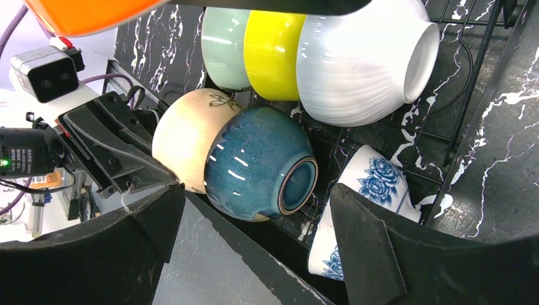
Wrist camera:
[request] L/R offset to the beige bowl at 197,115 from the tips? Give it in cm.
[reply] Best guess: 5.9cm left.
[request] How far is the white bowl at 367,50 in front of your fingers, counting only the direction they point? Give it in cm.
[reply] 7.8cm.
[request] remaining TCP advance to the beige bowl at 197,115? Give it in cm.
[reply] 11.3cm more.
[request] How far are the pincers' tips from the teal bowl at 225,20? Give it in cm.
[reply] It measures 18.0cm.
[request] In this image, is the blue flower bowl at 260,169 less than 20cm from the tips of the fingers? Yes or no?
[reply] yes
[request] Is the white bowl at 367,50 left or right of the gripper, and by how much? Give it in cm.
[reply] Approximately 7.0cm right.
